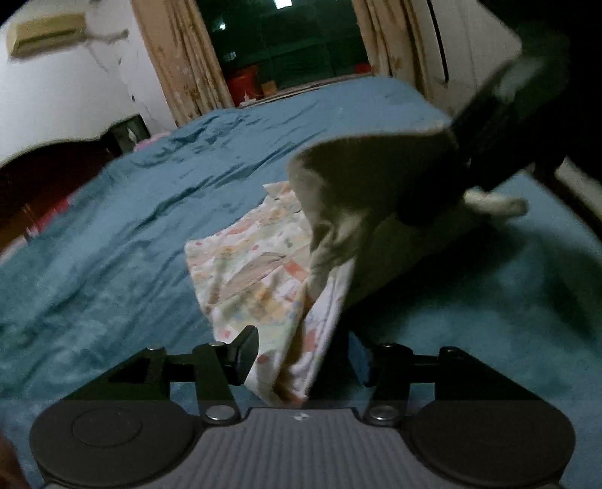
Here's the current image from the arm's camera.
Prompt: Estimate the distance between the camera and the spot at pixel <200, 235>. Roughly is fine.
Response: 42 centimeters

Prompt: Camera-wise, the spot at pixel <526, 377> or the spot at pixel <185, 348>, which is closer?
Response: the spot at pixel <526, 377>

Prompt: What is the distance between the camera and the spot at pixel <455, 452>? Roughly is fine.
Response: 4 centimeters

Prompt: I'd like the distance from the camera to the spot at pixel <128, 92>. Roughly is fine.
Response: 191 centimeters

Prompt: How far does the camera sit from the spot at pixel <120, 93>? Roughly is fine.
Response: 181 centimeters

Prompt: Please report the distance between the lens and the spot at pixel <343, 34>. Roughly is fine.
Response: 204 centimeters

